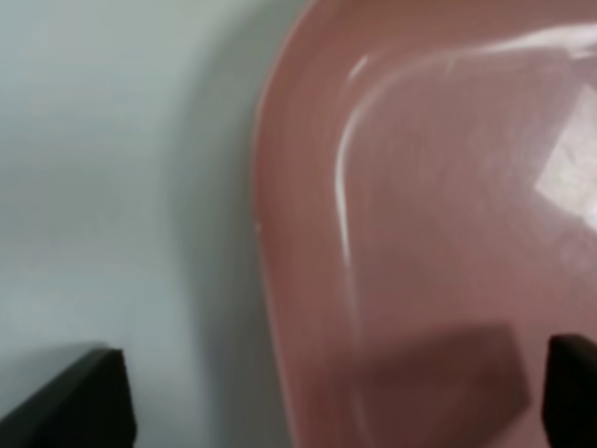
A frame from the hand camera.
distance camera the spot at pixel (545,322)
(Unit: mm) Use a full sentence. The camera is separated from the spot at pixel (545,322) by 132 millimeters.
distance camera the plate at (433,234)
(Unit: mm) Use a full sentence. The camera is separated from the plate at (433,234) by 131 millimeters.
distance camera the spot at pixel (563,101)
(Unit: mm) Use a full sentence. The camera is separated from the spot at pixel (563,101) by 133 millimeters.
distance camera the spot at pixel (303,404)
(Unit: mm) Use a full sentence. The camera is separated from the spot at pixel (303,404) by 127 millimeters.
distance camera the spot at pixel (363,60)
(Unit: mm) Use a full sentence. The camera is separated from the spot at pixel (363,60) by 130 millimeters.
